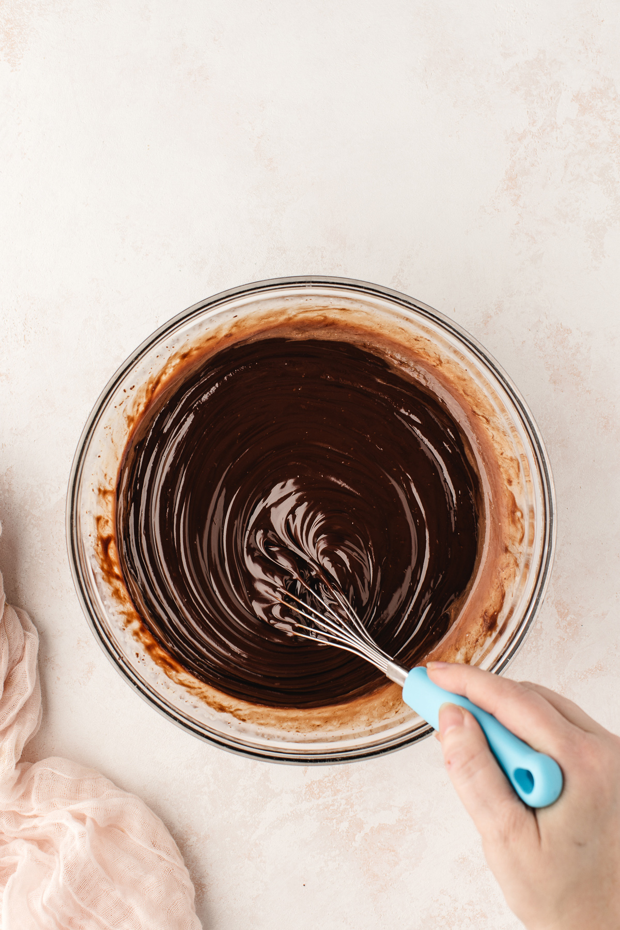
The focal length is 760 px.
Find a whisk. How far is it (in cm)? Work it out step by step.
Location: (415, 684)
Edge pixels: (281, 589), (559, 792)
Span in pixels = sqrt((559 - 281)**2 + (792 - 589)**2) = 344 px
Actual span ~ 15.1 cm
Depth = focal length * actual span / span in pixels = 760 * 15.1 / 344 = 33.4 cm
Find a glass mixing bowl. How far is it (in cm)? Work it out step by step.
Location: (424, 363)
Edge pixels: (108, 656), (509, 381)
Span in pixels = sqrt((509 - 108)**2 + (656 - 381)**2) = 486 px
Actual span ~ 27.0 cm
Depth = focal length * actual span / span in pixels = 760 * 27.0 / 486 = 42.2 cm
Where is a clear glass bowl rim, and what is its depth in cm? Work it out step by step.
Location: (259, 290)
Edge pixels: (77, 588), (523, 398)
Span in pixels = sqrt((523 - 77)**2 + (588 - 398)**2) = 485 px
Actual span ~ 25.4 cm
Depth = focal length * actual span / span in pixels = 760 * 25.4 / 485 = 39.8 cm
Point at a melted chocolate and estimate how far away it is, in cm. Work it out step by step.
Location: (295, 506)
Edge pixels: (133, 595), (459, 430)
Span in pixels = sqrt((459 - 133)**2 + (595 - 430)**2) = 365 px
Actual span ~ 21.2 cm
Depth = focal length * actual span / span in pixels = 760 * 21.2 / 365 = 44.1 cm
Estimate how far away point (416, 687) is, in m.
0.324
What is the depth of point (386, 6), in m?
0.432
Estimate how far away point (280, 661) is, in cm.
43.9
